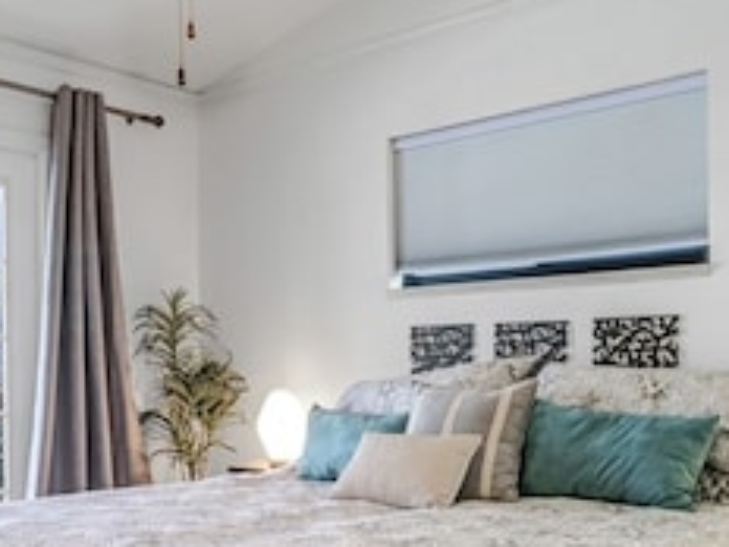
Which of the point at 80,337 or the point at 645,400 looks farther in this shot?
the point at 80,337

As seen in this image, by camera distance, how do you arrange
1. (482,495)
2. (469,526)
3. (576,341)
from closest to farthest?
(469,526) → (482,495) → (576,341)

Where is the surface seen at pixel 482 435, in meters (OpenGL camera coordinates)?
(0.36, -0.50, -2.96)

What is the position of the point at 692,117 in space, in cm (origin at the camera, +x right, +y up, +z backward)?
(114, 52, -350)

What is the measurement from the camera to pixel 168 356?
15.9 ft

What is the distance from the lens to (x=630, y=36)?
3648mm

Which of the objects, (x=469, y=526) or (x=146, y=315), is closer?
(x=469, y=526)

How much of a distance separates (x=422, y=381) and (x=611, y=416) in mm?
835

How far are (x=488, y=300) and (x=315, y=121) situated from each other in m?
1.30

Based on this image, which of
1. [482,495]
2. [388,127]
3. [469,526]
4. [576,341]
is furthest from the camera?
[388,127]

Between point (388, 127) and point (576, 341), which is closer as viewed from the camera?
point (576, 341)

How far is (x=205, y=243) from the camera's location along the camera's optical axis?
202 inches

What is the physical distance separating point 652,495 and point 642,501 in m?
0.03

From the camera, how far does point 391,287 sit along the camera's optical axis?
4.29m

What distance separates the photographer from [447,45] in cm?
420

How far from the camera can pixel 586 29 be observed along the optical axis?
377 cm

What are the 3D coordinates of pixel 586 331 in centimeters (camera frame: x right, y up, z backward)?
(82, -23, -365)

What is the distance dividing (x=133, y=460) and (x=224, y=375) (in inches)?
25.1

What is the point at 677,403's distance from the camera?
9.79ft

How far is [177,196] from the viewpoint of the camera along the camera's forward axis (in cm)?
507

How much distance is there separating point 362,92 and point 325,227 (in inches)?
24.3

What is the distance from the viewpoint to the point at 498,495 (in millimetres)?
2868

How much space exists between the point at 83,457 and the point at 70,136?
1.41 metres
